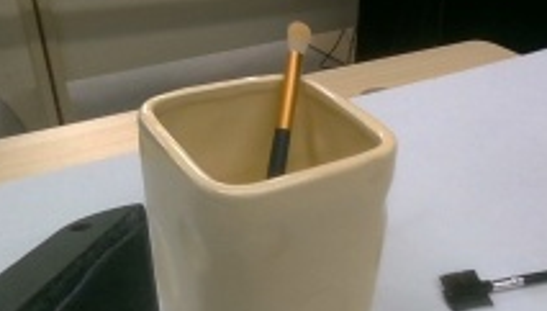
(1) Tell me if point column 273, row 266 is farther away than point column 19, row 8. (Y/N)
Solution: N.
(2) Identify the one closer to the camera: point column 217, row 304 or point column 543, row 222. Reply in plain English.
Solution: Point column 217, row 304, it seems.
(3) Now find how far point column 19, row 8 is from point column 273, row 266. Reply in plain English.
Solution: It comes to 133.2 cm.
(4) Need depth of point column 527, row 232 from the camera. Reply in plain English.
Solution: About 33.8 cm.
